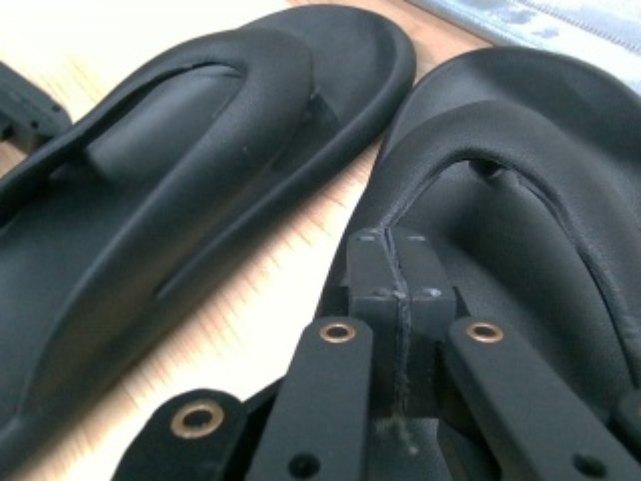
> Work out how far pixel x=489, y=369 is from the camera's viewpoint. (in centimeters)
6.2
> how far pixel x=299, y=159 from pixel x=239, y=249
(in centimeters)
4.5
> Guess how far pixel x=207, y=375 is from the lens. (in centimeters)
17.0
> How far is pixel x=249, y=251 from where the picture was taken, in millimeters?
185
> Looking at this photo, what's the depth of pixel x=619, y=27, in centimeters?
18.6
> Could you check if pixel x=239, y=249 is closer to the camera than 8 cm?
no
